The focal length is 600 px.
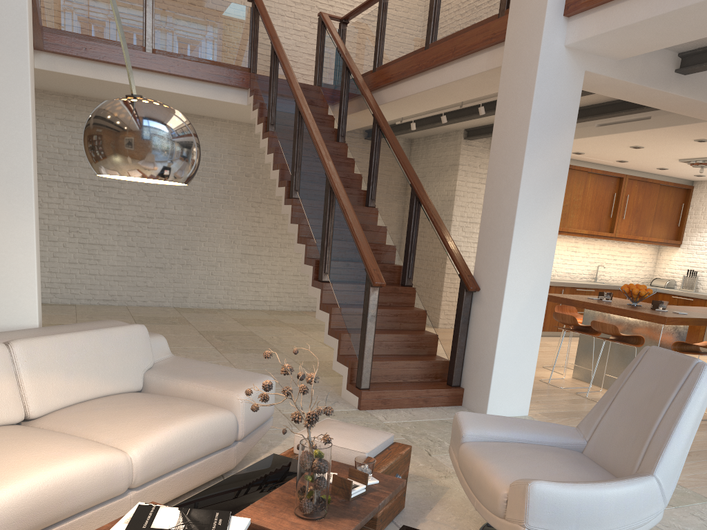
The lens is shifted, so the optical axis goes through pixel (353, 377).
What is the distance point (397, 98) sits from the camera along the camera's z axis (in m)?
6.67

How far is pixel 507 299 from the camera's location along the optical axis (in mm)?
4788

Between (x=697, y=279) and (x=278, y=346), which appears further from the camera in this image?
(x=697, y=279)

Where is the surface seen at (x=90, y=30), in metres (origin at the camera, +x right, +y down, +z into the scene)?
(-3.01, -3.97, 6.88)

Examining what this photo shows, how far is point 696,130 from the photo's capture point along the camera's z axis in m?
6.56

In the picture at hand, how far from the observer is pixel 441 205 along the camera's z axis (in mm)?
9574

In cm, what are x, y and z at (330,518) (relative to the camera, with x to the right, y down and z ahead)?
(-8, 51, 219)

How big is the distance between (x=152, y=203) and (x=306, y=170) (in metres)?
3.86

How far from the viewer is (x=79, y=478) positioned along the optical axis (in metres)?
2.36

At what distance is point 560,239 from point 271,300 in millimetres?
5025

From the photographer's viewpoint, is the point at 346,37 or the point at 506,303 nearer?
the point at 506,303

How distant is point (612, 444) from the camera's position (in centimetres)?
291

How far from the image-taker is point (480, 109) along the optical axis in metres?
6.44

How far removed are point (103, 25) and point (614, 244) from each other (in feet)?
28.5

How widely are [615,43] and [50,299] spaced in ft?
25.4

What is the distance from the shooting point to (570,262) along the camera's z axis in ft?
34.5

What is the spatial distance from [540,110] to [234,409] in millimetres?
3195

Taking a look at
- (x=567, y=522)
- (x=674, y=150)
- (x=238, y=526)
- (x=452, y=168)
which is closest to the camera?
(x=238, y=526)

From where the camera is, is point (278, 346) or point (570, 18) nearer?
point (570, 18)

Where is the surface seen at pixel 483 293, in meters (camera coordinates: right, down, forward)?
(1.08, -0.69, 5.01)

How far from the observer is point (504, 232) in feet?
15.6

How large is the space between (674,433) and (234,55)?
719 cm

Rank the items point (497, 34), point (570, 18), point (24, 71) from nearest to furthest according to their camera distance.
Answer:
point (24, 71)
point (570, 18)
point (497, 34)
